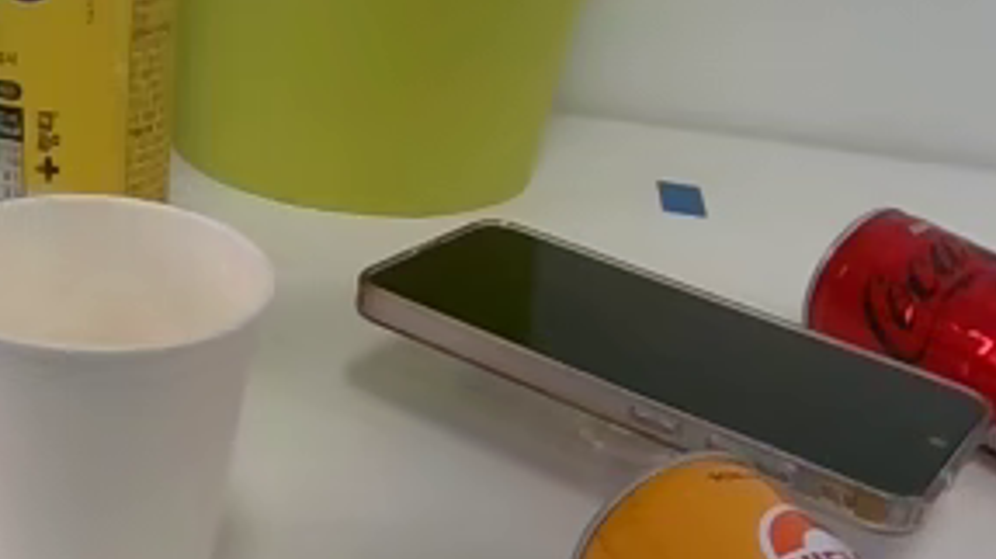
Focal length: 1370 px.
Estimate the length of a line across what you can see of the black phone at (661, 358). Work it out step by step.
Real size ≈ 16.1 cm
Edges: (394, 257), (955, 471)
Apparent size = sqrt((955 - 394)^2 + (471 - 257)^2) = 600 px
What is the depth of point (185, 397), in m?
0.25
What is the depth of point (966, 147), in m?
0.67
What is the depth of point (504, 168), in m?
0.55
